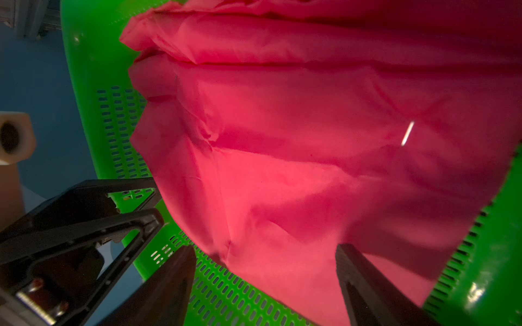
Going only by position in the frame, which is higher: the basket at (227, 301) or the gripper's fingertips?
The gripper's fingertips.

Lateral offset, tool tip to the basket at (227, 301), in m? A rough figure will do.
0.03 meters to the left.

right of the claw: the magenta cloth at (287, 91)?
Yes.

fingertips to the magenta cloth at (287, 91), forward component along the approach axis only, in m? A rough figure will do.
About 0.03 meters.

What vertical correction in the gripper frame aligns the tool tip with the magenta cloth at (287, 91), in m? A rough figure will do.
0.08 meters up.

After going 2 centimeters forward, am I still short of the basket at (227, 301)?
Yes.

